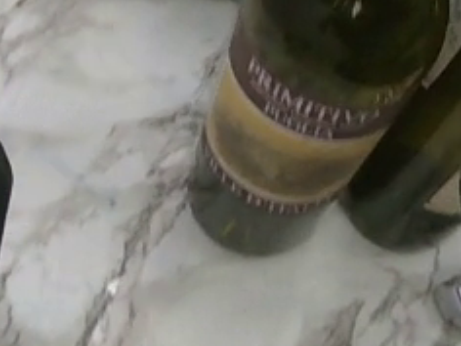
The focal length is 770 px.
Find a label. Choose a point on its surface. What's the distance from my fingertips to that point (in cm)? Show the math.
Where the fingertips would meet: at (233, 169), depth: about 14.9 cm
Label: at (286, 149), depth: about 29.6 cm
Ahead = object depth - fingertip depth = 29.6 - 14.9 = 14.7 cm
Right of the fingertips: about 1.4 cm
Down from the fingertips: about 1.1 cm
Straight-line distance = sqrt(ahead^2 + right^2 + down^2) = sqrt(14.7^2 + 1.4^2 + 1.1^2) = 14.8 cm
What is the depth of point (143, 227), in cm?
40.3
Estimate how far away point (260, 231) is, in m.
0.369
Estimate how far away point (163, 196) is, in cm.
41.4
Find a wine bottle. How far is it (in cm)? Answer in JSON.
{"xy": [342, 18], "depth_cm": 24.6}
